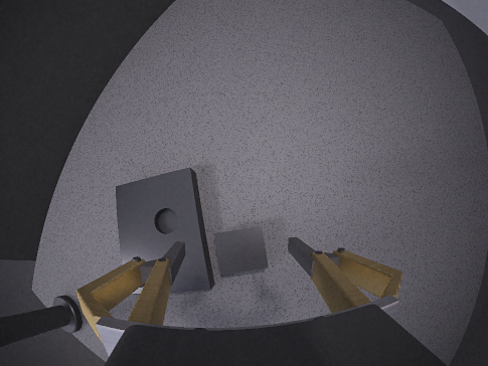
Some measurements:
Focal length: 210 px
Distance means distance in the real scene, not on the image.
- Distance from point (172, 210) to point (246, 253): 13.4 cm
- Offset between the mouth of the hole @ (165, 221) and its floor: 1.5 cm
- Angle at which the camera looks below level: 75°
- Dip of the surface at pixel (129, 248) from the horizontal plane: 0°
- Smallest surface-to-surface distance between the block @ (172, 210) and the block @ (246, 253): 1.9 cm
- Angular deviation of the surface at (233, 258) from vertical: 90°
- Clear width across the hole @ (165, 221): 4.0 cm
